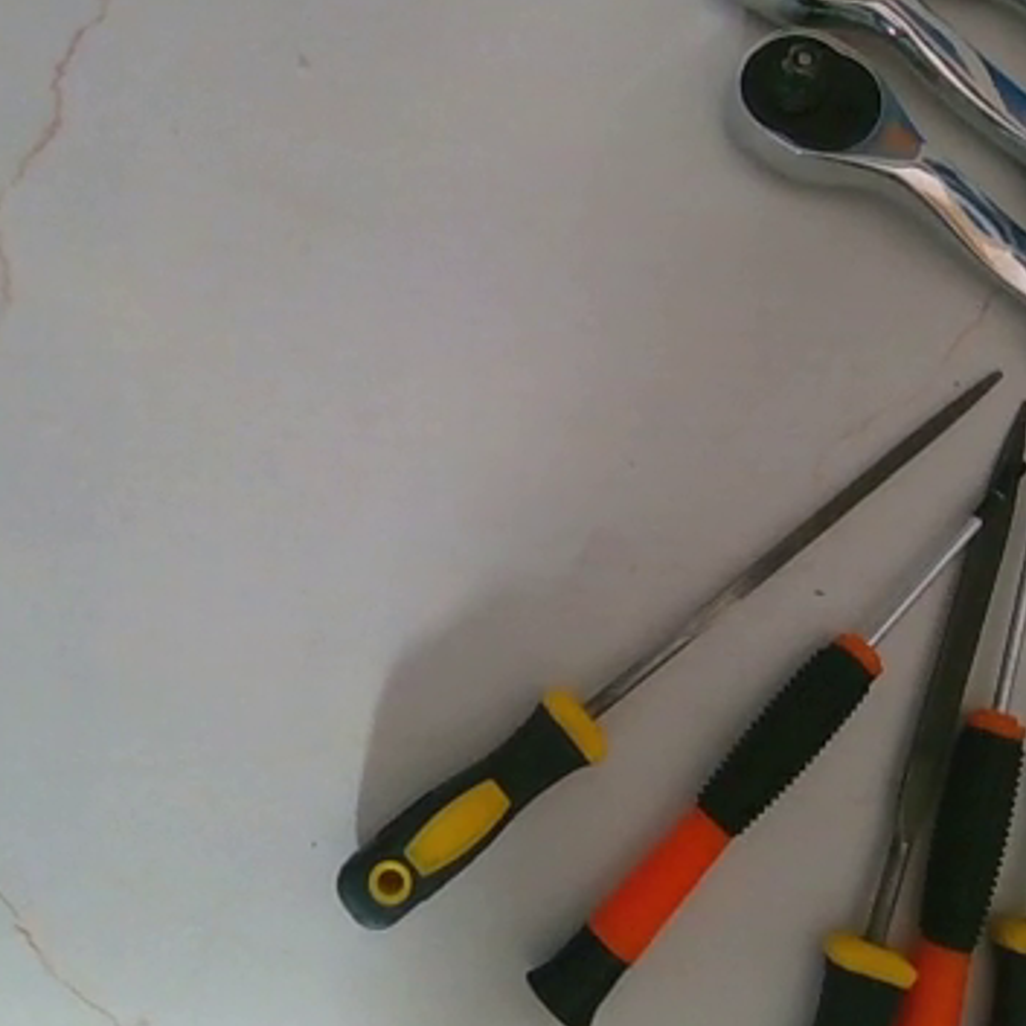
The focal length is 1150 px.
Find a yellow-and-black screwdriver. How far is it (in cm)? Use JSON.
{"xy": [451, 823], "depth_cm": 22.3}
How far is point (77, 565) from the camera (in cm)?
24.5
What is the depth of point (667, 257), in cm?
24.5
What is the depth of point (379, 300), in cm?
24.7
